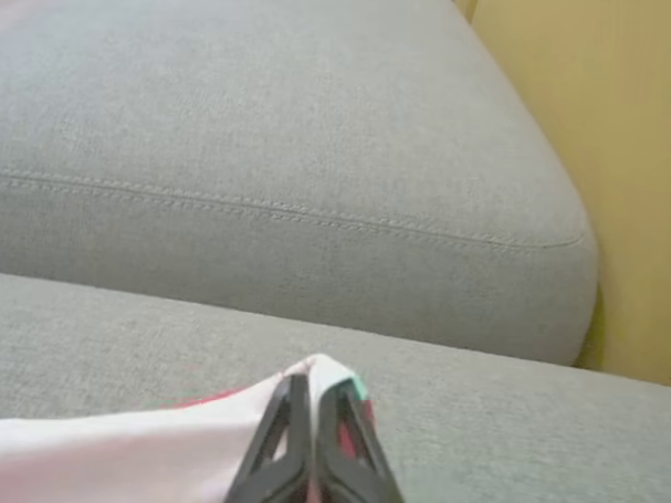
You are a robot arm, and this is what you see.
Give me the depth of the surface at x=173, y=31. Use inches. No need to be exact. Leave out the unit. 21
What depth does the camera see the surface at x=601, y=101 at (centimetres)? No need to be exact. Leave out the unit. 56
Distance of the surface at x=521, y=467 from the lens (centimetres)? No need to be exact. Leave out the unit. 18
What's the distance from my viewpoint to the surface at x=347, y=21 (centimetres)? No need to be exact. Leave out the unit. 66
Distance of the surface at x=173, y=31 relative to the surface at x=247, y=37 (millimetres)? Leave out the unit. 67
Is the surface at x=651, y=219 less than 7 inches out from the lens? no
